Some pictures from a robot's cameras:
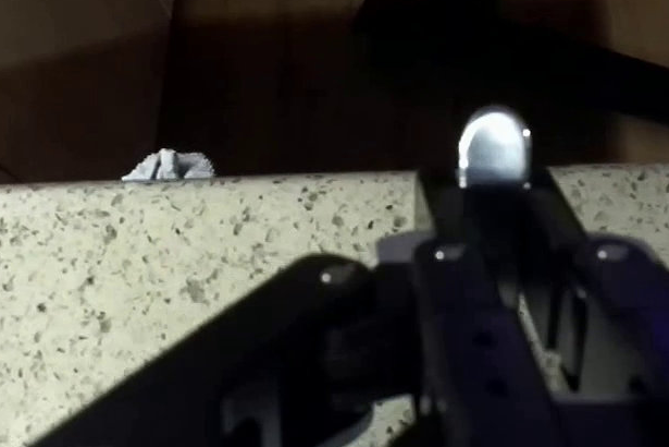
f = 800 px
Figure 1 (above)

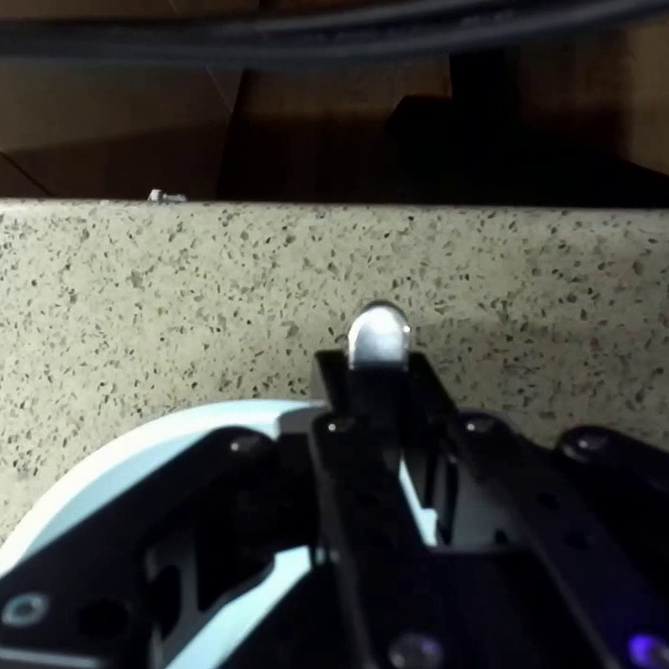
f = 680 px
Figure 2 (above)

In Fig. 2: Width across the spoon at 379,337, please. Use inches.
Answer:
0.6 inches
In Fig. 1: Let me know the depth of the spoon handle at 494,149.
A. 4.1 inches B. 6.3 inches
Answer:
B
